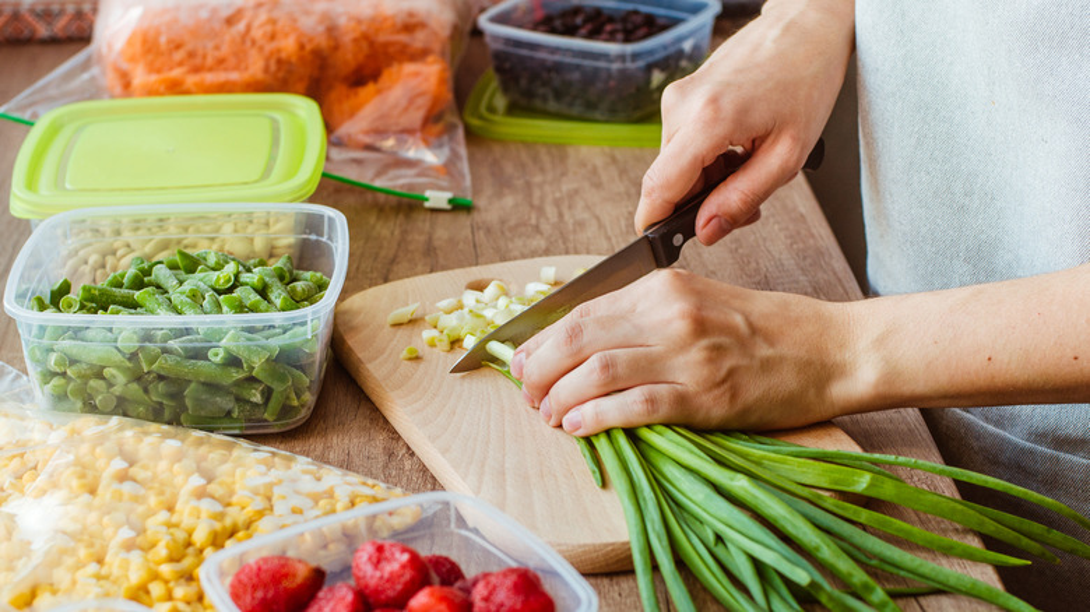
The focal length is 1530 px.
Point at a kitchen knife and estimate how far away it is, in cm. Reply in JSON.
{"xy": [615, 267], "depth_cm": 66.3}
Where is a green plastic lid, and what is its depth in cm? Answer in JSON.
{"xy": [171, 153], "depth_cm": 77.6}
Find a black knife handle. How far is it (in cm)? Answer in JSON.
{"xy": [691, 207], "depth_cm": 68.2}
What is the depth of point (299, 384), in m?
0.63
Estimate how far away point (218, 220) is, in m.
0.71
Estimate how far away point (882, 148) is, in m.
0.75
